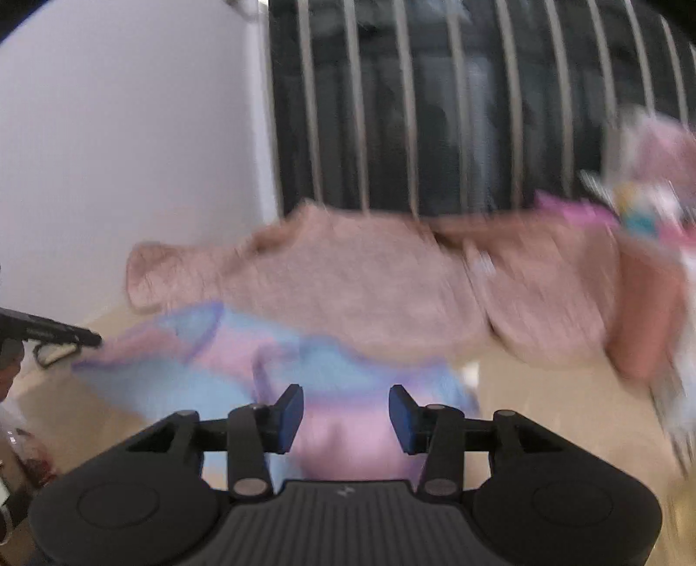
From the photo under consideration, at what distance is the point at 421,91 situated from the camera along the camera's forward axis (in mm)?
660

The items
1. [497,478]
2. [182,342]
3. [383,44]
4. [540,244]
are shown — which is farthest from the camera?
[383,44]

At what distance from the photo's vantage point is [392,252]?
670mm

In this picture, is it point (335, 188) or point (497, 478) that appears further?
point (335, 188)

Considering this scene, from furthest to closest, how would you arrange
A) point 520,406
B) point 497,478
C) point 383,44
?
point 383,44 → point 520,406 → point 497,478

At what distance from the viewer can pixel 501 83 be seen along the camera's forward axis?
61.0cm

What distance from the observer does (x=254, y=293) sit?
51.6 centimetres

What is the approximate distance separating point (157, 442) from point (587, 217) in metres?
0.614

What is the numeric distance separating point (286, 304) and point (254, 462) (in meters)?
0.417

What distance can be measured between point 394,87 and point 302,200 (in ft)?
1.416

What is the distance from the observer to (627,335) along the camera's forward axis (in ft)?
0.841

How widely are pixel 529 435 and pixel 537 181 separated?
2.604 feet

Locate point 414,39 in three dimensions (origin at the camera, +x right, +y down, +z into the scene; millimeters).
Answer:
(169, -707, 598)

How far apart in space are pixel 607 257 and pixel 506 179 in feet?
1.752

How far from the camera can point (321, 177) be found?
2.722 ft

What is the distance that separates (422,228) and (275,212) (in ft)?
1.693

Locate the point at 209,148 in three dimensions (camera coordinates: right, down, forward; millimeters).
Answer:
(-388, -462, 757)

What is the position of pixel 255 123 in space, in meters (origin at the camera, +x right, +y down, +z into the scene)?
(-0.305, -0.622, 0.897)

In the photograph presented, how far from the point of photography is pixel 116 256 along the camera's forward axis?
562 mm

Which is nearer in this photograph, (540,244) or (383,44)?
(540,244)

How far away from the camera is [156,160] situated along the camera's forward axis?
1.997ft

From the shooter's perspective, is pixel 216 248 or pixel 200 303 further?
pixel 216 248

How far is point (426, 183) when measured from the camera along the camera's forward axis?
76.4cm
